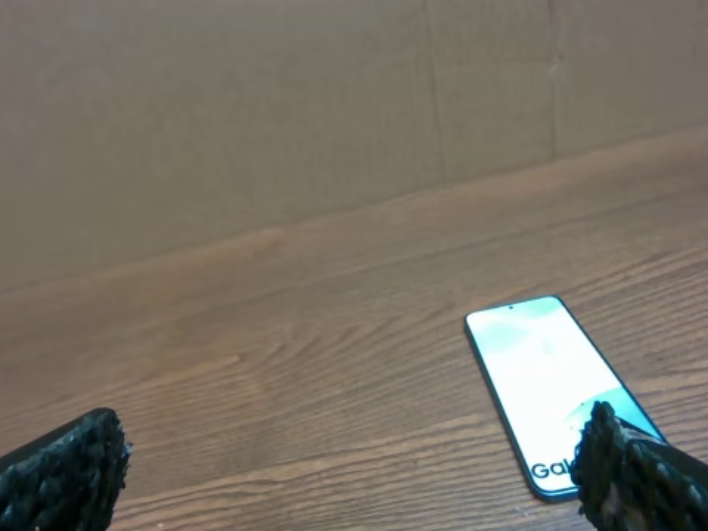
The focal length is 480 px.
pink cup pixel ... not in this picture
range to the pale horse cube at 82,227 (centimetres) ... pale horse cube not found
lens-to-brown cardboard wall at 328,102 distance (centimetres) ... 56.8
